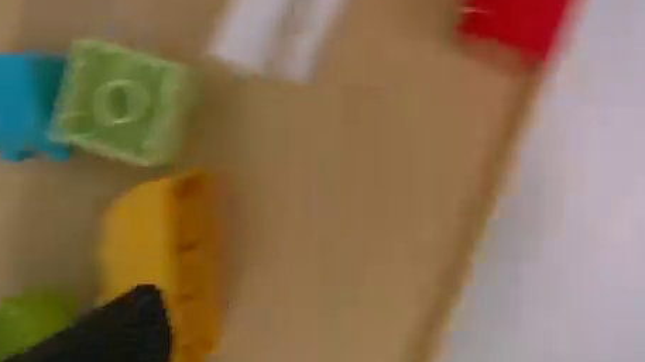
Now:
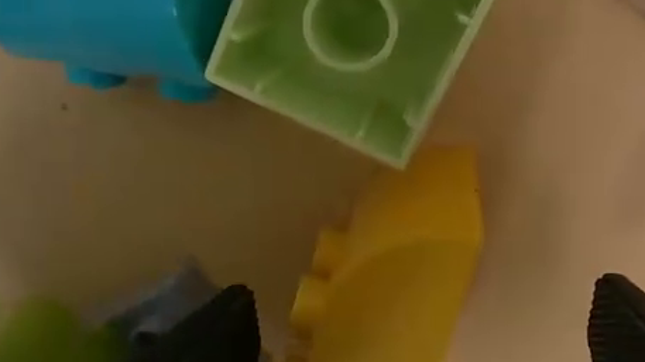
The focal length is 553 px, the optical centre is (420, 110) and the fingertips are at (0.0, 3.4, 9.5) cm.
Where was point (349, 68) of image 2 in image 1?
[118, 122]
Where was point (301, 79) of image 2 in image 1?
[107, 135]
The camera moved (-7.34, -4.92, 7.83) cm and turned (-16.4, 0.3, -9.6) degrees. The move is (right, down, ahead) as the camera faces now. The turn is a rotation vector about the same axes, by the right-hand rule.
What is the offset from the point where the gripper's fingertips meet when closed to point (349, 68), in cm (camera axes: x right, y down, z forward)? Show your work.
In image 1: (118, 122)
Lens distortion: small
Corrected for the turn = (118, 122) rotated by (16.4, -0.3, 9.6) degrees = (115, -94)
Disparity in x = 115 - 349 = -234 px
Pixels from centre = 115 - 420 = -305 px
Depth = (focal length · move right - pixels from centre · move ahead) / disparity = (553 · (-7.34) - (-305) · 7.83) / (-234) = (-4059.02 - (-2388.15)) / (-234) = -1670.87 / (-234) = 7.1 cm
Right of the camera = (x - centre x) · depth / focal length = (349 - 420) · 7.1 / 553 = -0.9 cm
Down from the camera = (y - centre y) · depth / focal length = (68 - 110) · 7.1 / 553 = -0.5 cm
Offset = (right, down, depth) - fingertips = (-0.9, -0.5, 7.1) - (0.0, 3.4, 9.5) = (-0.9, -3.9, -2.4) cm
Between the fingers? no
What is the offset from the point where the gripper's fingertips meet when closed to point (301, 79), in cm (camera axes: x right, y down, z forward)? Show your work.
In image 1: (107, 135)
Lens distortion: small
Corrected for the turn = (107, 135) rotated by (16.4, -0.3, 9.6) degrees = (104, -82)
Disparity in x = 104 - 301 = -197 px
Pixels from centre = 104 - 420 = -316 px
Depth = (focal length · move right - pixels from centre · move ahead) / disparity = (553 · (-7.34) - (-316) · 7.83) / (-197) = (-4059.02 - (-2474.28)) / (-197) = -1584.74 / (-197) = 8.0 cm
Right of the camera = (x - centre x) · depth / focal length = (301 - 420) · 8.0 / 553 = -1.7 cm
Down from the camera = (y - centre y) · depth / focal length = (79 - 110) · 8.0 / 553 = -0.4 cm
Offset = (right, down, depth) - fingertips = (-1.7, -0.4, 8.0) - (0.0, 3.4, 9.5) = (-1.7, -3.8, -1.5) cm
Between the fingers? no
